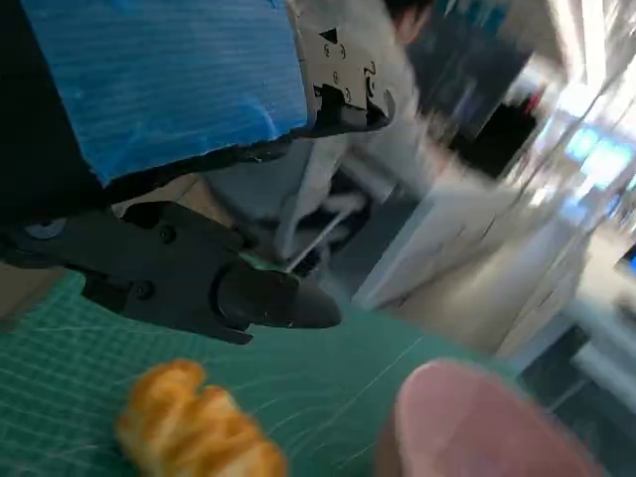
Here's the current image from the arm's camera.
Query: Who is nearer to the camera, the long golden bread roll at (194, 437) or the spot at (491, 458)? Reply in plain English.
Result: The long golden bread roll at (194, 437) is the nearer one.
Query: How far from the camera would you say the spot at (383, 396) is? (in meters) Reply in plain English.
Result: 0.407 meters from the camera.
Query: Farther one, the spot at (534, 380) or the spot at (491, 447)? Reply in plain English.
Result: The spot at (534, 380) is the more distant one.
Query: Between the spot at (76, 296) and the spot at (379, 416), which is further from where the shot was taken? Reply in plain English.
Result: the spot at (379, 416)
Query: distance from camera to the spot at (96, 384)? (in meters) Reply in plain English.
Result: Looks like 0.268 meters.
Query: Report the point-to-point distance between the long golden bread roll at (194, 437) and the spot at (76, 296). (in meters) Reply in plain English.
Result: It comes to 0.175 meters.
